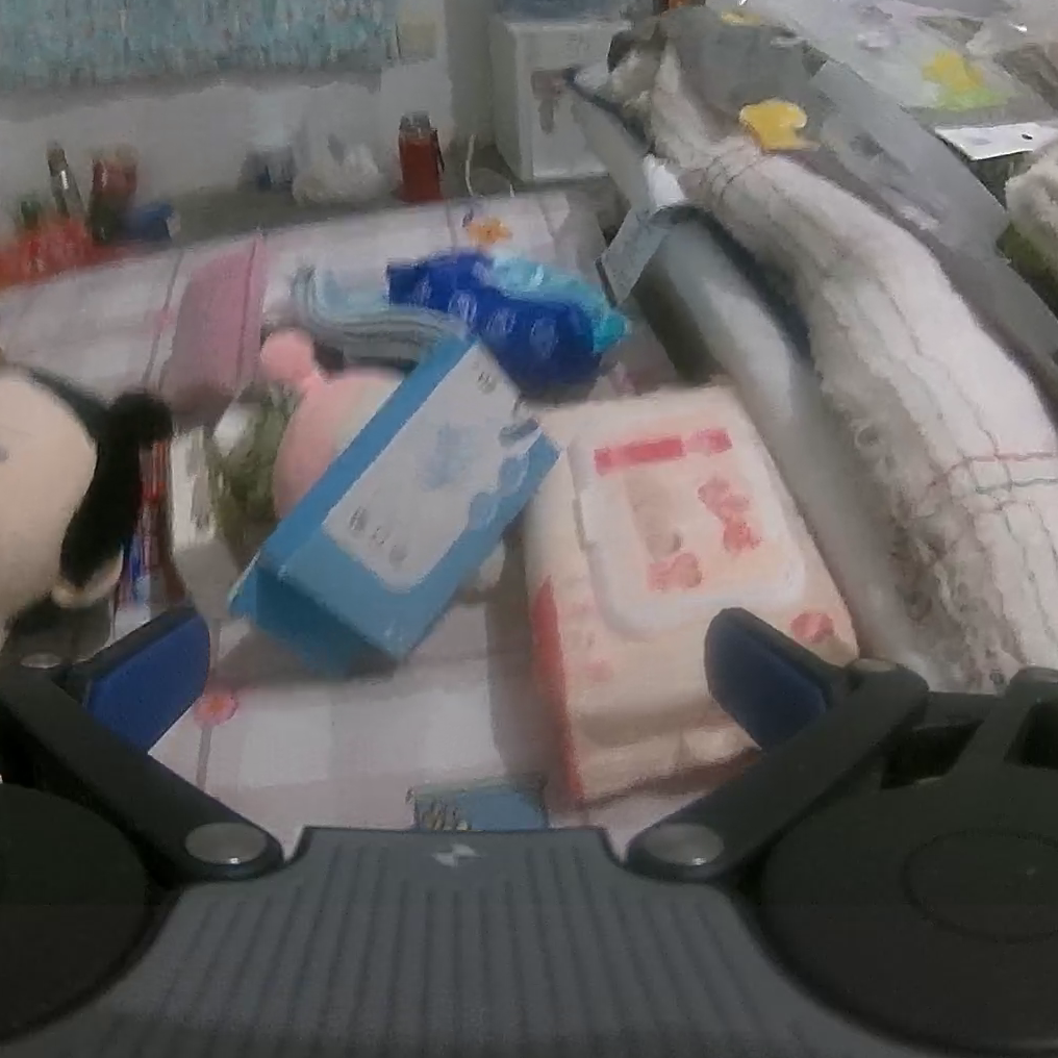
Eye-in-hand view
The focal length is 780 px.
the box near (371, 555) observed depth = 288 millimetres
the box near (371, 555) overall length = 134 millimetres
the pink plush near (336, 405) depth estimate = 335 millimetres
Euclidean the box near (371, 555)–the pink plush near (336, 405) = 77 millimetres
